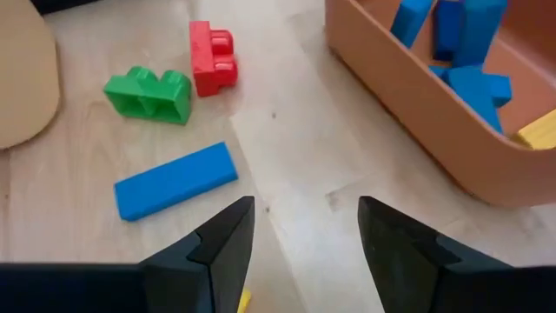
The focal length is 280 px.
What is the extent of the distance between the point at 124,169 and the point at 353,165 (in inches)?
7.42

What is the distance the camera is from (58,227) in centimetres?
21.3

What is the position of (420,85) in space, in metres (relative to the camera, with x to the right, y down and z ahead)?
(0.093, -0.048, 0.187)

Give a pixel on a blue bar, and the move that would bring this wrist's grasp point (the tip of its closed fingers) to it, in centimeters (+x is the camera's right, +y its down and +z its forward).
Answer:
(175,183), offset (-9.0, 0.0, 10.2)

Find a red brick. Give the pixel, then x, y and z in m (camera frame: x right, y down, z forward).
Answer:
(211, 56), at (-0.059, -0.086, 0.240)

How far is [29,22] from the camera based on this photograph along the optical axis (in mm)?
245

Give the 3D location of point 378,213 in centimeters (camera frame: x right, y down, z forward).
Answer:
(3.1, 1.7, 8.8)

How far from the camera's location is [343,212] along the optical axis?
214 millimetres

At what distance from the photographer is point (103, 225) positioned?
0.213 meters

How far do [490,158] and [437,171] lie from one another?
58 millimetres

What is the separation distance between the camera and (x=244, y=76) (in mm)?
270

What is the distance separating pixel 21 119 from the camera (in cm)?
23.6

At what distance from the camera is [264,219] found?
0.213 meters

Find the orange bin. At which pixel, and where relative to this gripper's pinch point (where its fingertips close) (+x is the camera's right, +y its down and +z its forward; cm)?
[418,123], offset (9.5, -4.5, 10.5)

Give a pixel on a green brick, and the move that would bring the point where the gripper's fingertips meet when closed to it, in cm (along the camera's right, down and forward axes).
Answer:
(149,94), offset (-11.5, -6.9, 11.5)

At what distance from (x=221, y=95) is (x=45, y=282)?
0.783ft

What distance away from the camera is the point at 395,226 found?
7.8 centimetres

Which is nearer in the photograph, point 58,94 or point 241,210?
point 241,210

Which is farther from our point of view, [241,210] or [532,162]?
[532,162]

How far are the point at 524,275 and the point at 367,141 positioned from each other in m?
0.204

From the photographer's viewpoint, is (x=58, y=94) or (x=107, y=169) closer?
(x=107, y=169)
